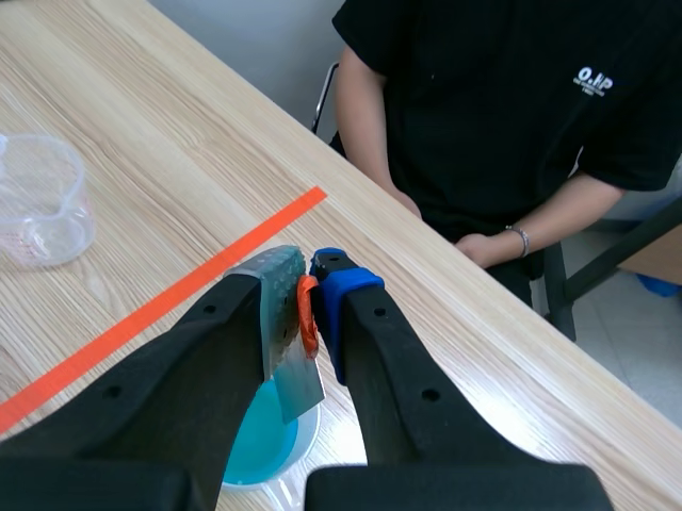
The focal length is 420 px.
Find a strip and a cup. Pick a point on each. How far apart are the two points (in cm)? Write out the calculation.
Strip: pixel (62, 375), depth ≈ 33.6 cm
Cup: pixel (60, 240), depth ≈ 34.6 cm
Offset across the image ≈ 11.1 cm
Depth offset = 34.6 − 33.6 = 1.0 cm
Distance = √(offset across the image² + depth offset²) = √(11.1² + 1.0²) = 11.1 cm
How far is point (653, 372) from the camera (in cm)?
139.7
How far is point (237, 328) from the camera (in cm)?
9.0
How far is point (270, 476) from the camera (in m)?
0.304
